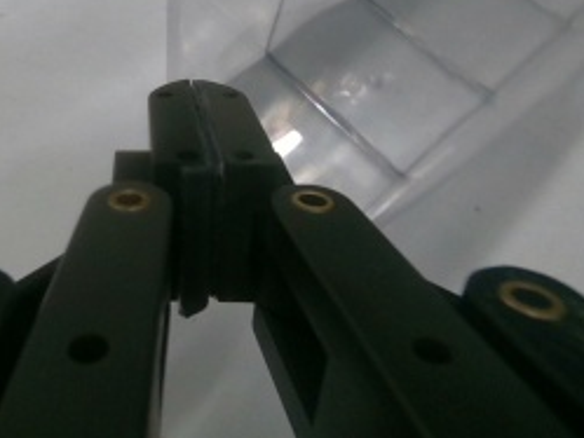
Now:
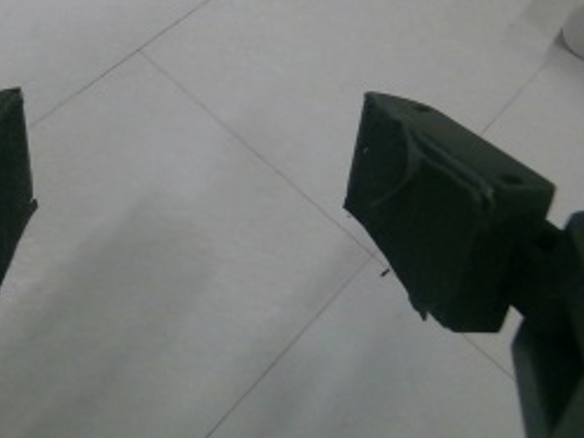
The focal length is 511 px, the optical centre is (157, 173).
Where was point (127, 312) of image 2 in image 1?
out of view
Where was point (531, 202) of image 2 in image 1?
on the gripper
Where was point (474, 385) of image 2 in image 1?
out of view
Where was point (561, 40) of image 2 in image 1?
out of view
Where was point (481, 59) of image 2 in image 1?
out of view
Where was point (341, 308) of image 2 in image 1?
out of view
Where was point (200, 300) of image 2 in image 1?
out of view
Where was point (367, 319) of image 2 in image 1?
out of view
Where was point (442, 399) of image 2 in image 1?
out of view
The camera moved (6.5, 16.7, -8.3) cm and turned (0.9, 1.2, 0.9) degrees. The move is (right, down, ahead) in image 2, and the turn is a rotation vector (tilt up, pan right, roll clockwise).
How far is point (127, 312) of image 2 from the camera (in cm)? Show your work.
Same point in image 1: out of view, so can't triangulate
Estimated depth ≈ 12.6 cm
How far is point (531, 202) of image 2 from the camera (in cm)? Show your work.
Same point in image 1: it moves with the camera, so can't triangulate
Estimated depth ≈ 7.2 cm
